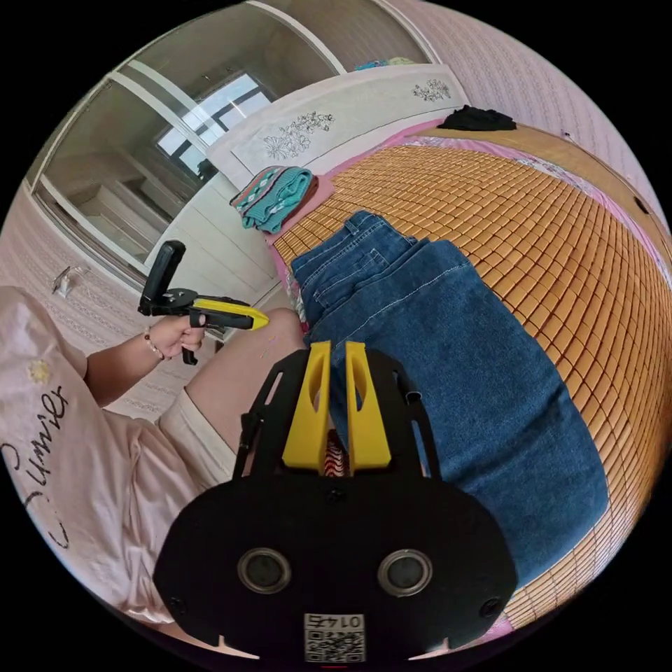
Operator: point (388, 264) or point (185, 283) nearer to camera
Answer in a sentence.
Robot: Point (388, 264) is in front.
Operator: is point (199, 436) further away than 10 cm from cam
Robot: yep
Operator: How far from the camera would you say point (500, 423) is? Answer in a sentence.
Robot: It's 14.3 cm away.
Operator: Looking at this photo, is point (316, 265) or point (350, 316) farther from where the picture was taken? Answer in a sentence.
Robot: Point (316, 265) is the more distant one.
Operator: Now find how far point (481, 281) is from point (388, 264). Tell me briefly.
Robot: roughly 14.1 cm
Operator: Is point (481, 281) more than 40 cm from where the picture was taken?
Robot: nope
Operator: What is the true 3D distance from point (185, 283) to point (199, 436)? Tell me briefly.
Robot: 131.3 cm
